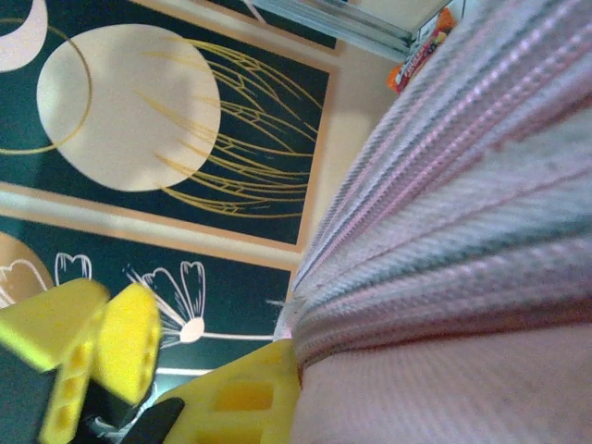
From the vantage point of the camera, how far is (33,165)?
1.613 ft

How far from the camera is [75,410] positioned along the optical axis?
147mm

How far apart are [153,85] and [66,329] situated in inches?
19.43

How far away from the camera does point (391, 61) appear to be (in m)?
0.67

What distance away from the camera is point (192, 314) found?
543 millimetres

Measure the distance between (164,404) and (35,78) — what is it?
596 millimetres

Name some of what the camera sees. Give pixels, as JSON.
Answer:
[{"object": "ribbed pink strap", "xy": [444, 231]}]

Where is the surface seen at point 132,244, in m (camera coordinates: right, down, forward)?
(-0.235, 0.027, 0.524)

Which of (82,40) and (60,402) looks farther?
(82,40)

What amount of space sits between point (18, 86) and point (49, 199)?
15.8cm

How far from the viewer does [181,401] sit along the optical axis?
0.208ft

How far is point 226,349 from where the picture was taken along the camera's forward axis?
55.5 cm

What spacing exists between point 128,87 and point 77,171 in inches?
5.65

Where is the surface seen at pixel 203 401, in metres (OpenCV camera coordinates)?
(-0.016, 0.031, 0.063)

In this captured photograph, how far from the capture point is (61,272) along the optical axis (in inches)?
19.44

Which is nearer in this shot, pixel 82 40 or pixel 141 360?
pixel 141 360

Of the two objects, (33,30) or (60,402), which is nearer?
(60,402)

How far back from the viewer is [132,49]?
539 millimetres
